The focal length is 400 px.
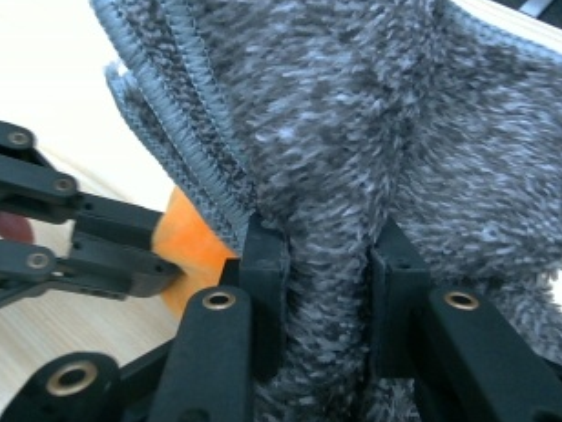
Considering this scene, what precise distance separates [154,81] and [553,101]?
105 millimetres

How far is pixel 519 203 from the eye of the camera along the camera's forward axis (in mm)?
98

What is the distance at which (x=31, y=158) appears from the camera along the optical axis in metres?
0.145

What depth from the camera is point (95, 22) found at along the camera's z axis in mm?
340

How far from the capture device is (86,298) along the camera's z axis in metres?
0.219

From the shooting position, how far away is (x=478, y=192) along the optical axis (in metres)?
0.101

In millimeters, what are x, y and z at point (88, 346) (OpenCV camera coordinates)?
(-100, 70, 206)

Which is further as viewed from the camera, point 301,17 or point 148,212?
point 148,212

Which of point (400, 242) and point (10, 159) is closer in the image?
point (400, 242)

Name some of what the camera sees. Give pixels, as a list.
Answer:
- grey fuzzy sock (409, 130)

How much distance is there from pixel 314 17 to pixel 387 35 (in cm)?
1.5

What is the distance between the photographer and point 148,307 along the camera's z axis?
0.218m

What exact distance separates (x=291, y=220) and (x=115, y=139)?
23.1cm

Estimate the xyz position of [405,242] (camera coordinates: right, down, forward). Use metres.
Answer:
(0.026, 0.007, 0.083)

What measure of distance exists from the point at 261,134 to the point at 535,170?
74 mm

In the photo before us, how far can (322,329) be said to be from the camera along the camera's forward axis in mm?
81

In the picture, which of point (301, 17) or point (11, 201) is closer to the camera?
point (301, 17)

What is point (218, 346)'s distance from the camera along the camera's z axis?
0.058m
